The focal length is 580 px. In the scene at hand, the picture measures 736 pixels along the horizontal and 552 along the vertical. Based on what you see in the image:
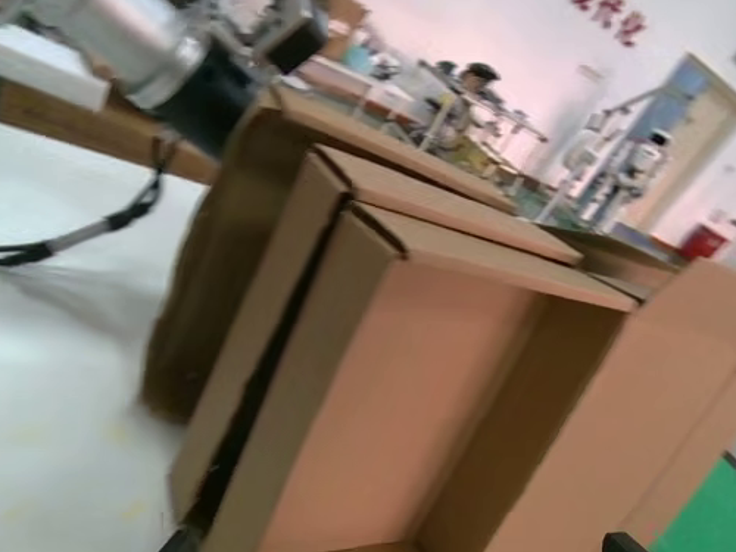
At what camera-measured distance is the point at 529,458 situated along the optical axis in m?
0.370

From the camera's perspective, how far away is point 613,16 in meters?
6.218

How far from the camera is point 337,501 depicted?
36.3cm

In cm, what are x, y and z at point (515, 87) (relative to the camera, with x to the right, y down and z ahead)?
(160.0, -203.6, 636.9)

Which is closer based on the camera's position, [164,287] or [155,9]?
[155,9]

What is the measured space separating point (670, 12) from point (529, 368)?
24.376 ft

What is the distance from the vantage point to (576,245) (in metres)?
0.439

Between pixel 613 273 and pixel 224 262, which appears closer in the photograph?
pixel 224 262

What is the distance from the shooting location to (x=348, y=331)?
0.819ft

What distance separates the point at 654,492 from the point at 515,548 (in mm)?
154

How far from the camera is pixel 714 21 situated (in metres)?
6.685

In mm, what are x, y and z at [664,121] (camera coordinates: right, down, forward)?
(3643, -1894, 7214)

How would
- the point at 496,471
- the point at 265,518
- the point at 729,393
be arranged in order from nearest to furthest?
the point at 265,518 < the point at 496,471 < the point at 729,393

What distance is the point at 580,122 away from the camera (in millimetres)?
6918

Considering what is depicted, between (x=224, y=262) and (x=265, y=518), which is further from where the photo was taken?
(x=224, y=262)

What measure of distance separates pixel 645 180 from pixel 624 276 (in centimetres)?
648.9

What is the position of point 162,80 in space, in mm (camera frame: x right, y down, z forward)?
(-143, -136, 402)

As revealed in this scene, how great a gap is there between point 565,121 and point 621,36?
3.346 ft

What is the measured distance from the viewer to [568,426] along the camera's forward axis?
1.182ft

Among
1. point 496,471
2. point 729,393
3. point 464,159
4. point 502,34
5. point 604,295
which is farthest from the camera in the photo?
point 502,34

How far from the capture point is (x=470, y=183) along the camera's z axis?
0.400 meters

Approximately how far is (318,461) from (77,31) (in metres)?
0.317

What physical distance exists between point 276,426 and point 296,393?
0.024 meters
